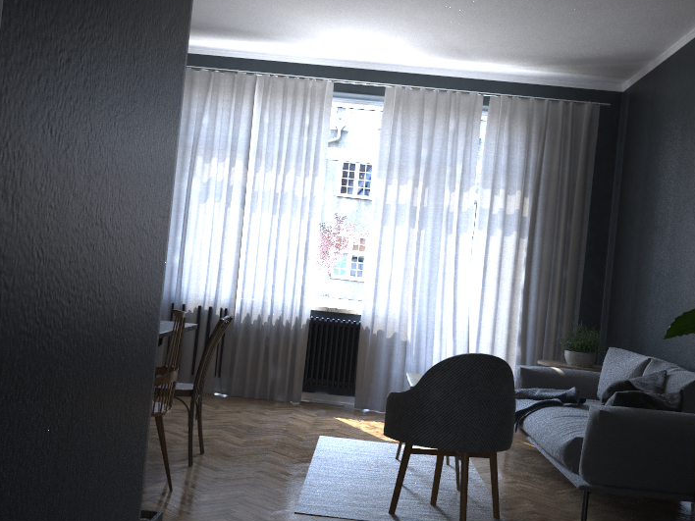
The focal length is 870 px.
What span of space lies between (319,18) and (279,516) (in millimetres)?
3920

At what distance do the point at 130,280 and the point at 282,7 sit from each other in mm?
4908

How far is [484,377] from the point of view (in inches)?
155

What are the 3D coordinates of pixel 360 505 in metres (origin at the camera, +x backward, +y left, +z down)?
(-4.19, -0.06, 1.18)

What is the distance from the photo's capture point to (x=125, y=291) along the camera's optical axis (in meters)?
1.73

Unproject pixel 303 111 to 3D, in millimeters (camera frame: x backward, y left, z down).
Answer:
(-7430, 373, -1272)

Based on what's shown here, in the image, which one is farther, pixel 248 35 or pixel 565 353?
pixel 248 35

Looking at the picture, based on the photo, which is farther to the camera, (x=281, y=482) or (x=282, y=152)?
(x=282, y=152)

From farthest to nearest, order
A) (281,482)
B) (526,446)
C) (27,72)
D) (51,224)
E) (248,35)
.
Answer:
(248,35) → (526,446) → (281,482) → (51,224) → (27,72)

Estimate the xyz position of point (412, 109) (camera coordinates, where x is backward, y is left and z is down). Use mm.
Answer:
(-7454, -557, -1292)

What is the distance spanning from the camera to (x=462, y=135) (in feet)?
24.5

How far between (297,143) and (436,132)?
3.89ft

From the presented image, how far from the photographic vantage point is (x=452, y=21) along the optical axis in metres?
6.23

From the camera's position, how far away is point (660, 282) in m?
6.11

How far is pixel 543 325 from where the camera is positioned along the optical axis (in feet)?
24.0

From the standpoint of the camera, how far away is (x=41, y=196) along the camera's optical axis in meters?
1.25

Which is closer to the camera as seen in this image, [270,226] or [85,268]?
[85,268]

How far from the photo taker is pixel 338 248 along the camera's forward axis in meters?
7.58

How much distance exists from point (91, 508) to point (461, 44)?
5.76 metres

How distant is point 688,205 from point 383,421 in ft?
9.18

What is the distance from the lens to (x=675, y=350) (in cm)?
567

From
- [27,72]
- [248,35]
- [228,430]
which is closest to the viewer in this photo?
[27,72]

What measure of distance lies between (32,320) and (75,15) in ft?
1.52
